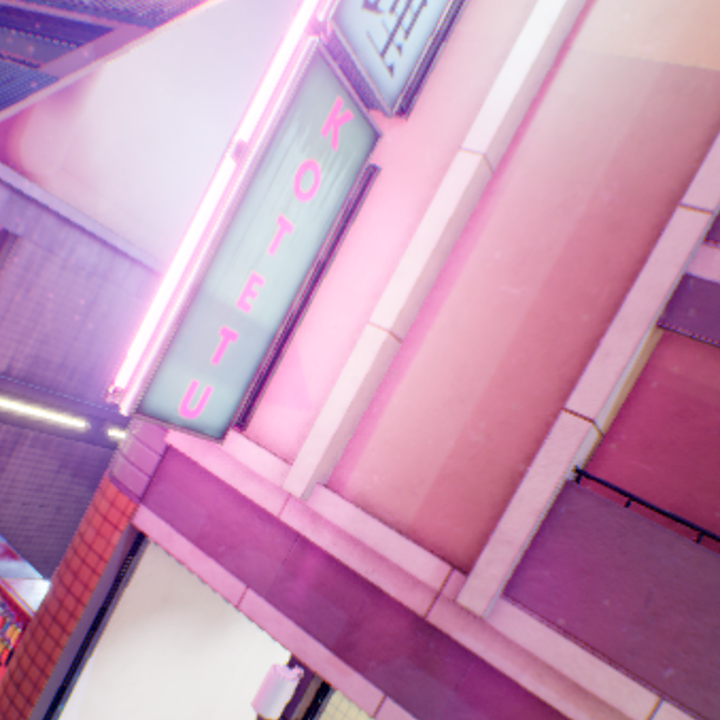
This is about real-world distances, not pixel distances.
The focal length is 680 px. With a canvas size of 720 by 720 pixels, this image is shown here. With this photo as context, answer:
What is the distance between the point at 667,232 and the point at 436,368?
210cm

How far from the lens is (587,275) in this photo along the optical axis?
6075 mm

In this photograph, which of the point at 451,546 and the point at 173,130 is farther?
the point at 173,130

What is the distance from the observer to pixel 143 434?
25.1 ft

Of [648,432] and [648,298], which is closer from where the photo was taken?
[648,298]

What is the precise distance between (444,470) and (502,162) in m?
2.92

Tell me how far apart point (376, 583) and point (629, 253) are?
3.50 metres

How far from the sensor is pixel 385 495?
621 centimetres

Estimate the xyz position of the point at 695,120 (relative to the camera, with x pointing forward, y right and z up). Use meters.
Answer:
(6.10, 2.70, 1.88)

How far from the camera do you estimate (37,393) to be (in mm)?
11183

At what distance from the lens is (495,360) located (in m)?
6.18

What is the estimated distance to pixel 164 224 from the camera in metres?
12.3

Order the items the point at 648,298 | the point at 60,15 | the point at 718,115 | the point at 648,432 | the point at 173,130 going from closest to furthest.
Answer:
the point at 648,298
the point at 718,115
the point at 648,432
the point at 173,130
the point at 60,15

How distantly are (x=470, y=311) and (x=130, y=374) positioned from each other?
10.1ft

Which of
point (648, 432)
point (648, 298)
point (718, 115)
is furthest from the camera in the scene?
point (648, 432)

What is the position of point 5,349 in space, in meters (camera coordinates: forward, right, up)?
(10.55, -5.68, 0.13)

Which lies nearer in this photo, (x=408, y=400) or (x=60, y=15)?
(x=408, y=400)

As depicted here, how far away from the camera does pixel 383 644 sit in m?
5.83

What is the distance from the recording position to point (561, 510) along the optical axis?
5.39 m

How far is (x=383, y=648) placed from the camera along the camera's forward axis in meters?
5.82

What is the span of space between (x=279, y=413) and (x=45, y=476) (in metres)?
7.29

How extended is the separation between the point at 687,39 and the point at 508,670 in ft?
17.8

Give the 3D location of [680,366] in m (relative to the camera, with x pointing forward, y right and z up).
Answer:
(6.62, 2.95, -0.12)
